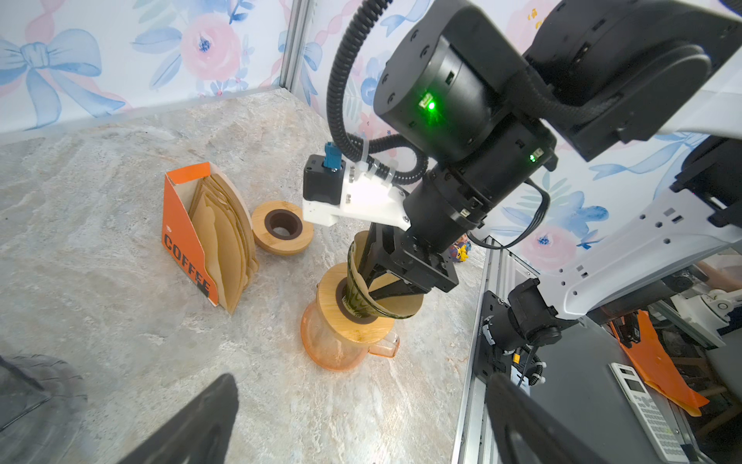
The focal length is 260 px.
Question: so is the green dripper at (358, 295) more than 140 mm from the fingertips in a straight line or what?
Answer: yep

Question: gripper left or right of the orange jug at (333, 349)?
Answer: right

Question: where is the orange jug at (333, 349) relative to the brown paper filter at (395, 301) in camera left/right, up/down, forward/back terms? I need it in millimetres.
Answer: 76 left, then 82 down, then 85 forward

